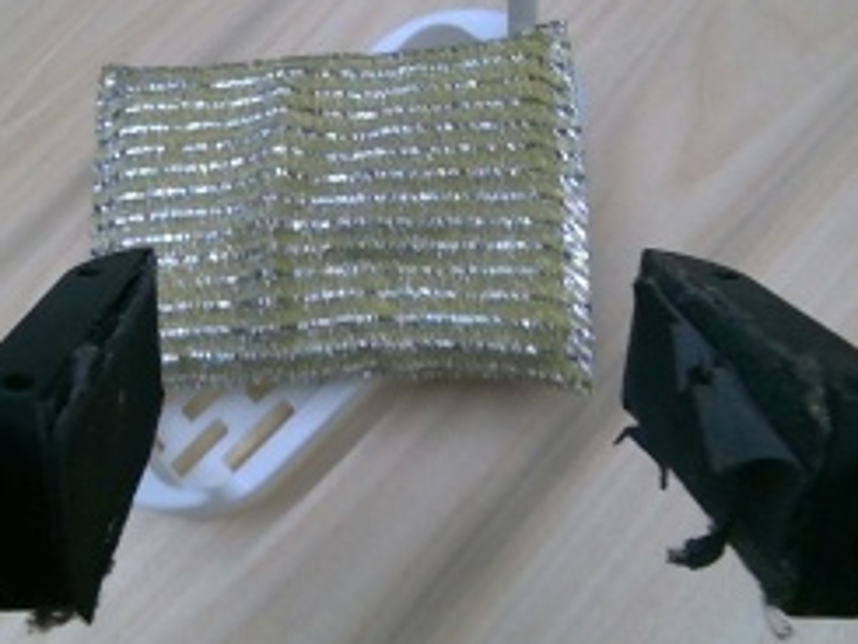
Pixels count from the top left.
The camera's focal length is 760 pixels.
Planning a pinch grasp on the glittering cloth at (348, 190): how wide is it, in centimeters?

My estimate is 8.0 centimeters.

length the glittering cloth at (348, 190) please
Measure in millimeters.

Maybe 121 millimeters.

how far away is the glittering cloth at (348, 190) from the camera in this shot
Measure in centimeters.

That's 18.4 centimeters.

